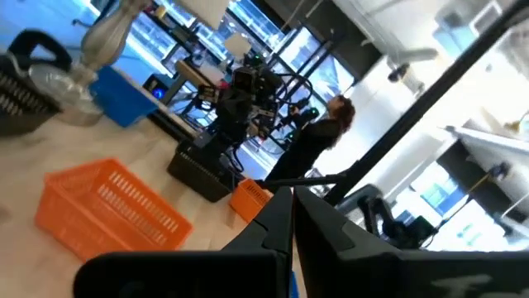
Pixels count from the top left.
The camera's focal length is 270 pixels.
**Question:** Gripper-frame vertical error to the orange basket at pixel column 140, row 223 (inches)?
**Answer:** 6.5 down

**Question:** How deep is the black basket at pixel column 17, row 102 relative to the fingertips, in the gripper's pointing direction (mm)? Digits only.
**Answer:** 265

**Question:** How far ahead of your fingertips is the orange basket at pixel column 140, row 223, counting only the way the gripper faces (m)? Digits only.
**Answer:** 0.220

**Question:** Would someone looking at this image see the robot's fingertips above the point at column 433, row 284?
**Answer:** yes

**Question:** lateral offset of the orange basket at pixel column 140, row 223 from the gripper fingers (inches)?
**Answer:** 7.4 left

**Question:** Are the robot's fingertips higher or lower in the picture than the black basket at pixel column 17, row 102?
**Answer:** lower

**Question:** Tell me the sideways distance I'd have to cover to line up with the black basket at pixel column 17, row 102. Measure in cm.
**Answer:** 35.1 left

